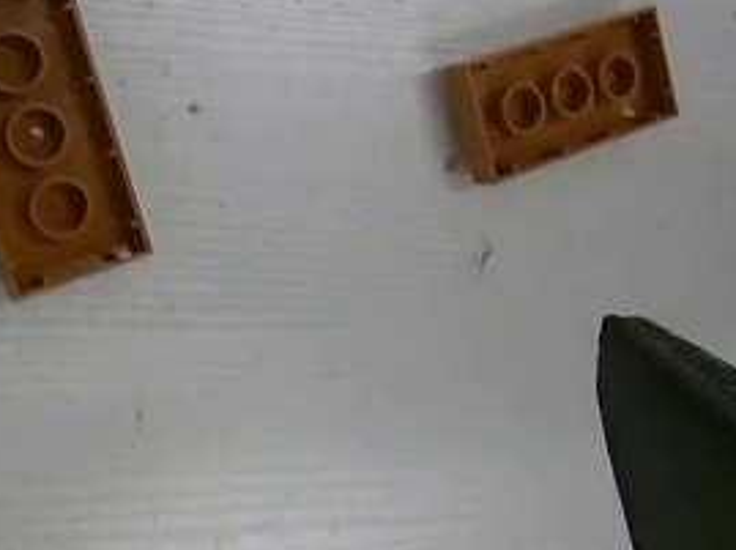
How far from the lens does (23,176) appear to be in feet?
0.727

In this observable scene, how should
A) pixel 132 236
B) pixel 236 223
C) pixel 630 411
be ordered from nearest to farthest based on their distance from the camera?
1. pixel 630 411
2. pixel 132 236
3. pixel 236 223

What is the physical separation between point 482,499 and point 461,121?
10.1 centimetres

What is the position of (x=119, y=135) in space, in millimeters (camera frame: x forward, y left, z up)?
(226, 53, 30)

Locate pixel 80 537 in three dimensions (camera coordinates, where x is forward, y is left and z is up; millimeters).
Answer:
(242, 65, -59)

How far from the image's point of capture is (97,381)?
0.241 metres

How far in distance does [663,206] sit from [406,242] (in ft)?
0.279

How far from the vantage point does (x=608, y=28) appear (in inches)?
11.36

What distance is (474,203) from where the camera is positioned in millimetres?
283

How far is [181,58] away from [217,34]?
1.1 cm

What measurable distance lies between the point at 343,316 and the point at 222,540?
61mm

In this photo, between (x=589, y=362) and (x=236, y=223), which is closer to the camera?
(x=236, y=223)

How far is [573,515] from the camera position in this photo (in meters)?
0.307

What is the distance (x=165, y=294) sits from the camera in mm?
246

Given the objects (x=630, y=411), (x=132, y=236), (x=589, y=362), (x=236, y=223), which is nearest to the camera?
(x=630, y=411)

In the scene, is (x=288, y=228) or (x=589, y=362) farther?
(x=589, y=362)

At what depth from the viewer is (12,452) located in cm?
23.4

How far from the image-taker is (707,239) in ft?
1.053

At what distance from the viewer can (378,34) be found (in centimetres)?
26.5

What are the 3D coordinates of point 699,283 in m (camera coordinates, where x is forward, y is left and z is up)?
(0.321, -0.097, -0.002)

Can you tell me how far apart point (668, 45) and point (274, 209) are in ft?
0.427

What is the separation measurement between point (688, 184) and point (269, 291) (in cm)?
13.4

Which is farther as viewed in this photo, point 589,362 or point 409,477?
point 589,362
